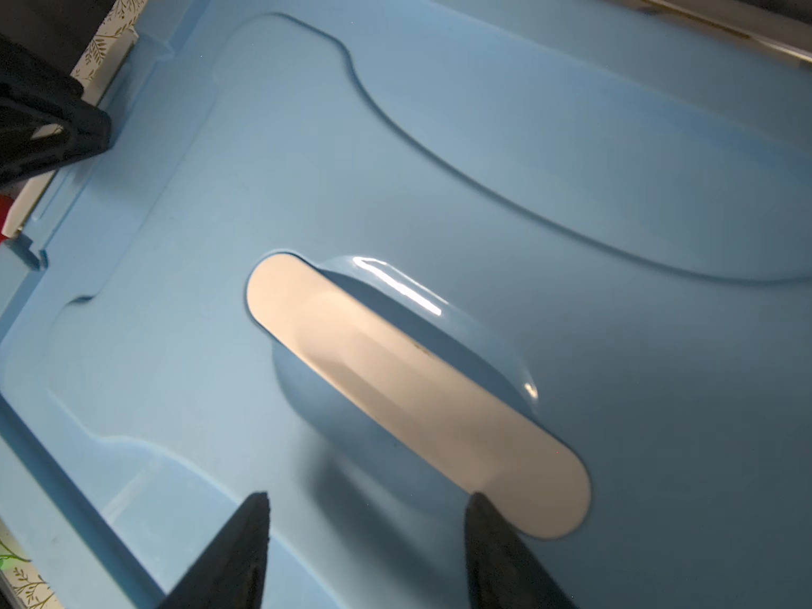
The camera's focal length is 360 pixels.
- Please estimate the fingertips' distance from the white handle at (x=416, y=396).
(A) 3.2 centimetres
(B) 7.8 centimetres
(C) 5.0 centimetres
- (A)
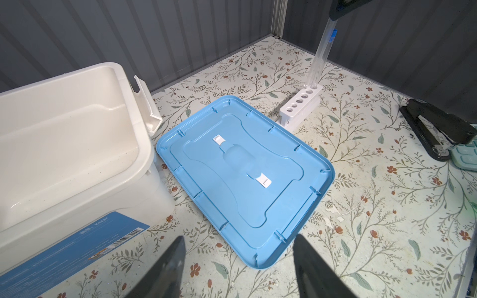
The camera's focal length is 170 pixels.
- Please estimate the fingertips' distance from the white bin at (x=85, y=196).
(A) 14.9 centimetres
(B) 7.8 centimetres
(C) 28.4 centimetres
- (A)
